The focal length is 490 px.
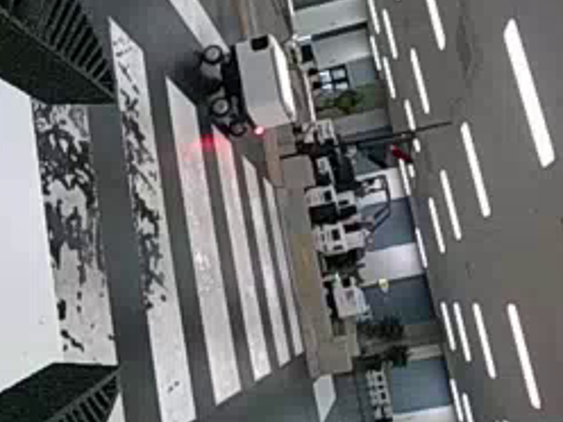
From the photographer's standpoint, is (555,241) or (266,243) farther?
(266,243)

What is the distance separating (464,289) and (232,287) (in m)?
6.241

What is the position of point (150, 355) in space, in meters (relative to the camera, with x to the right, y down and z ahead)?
(-0.633, 0.704, 2.396)

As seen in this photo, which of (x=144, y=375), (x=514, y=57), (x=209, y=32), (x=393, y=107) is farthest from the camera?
(x=393, y=107)

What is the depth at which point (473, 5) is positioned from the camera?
5.115m

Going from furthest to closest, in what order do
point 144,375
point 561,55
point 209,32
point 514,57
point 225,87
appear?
point 209,32 > point 225,87 > point 514,57 > point 561,55 > point 144,375

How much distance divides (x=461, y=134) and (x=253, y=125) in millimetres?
3245

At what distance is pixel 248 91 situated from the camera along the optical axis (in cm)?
445.3

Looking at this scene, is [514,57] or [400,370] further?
[400,370]

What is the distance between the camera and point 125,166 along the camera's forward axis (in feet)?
8.570

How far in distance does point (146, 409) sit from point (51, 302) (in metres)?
1.825

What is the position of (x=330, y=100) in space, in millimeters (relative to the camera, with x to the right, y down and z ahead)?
(1449, -3226, 14600)

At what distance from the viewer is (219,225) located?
12.945 feet

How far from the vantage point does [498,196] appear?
5622mm

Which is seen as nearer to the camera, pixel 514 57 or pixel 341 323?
pixel 514 57

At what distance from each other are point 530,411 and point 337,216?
4724 millimetres

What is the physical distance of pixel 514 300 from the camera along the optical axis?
18.872 ft

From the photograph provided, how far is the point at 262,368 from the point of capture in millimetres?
4205

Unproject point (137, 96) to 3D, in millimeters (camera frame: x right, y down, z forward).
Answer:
(-843, -671, 2956)

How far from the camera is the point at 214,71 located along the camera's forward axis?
4.837 meters

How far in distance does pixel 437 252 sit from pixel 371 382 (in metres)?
4.846

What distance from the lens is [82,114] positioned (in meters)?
2.311

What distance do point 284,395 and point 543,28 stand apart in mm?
3895
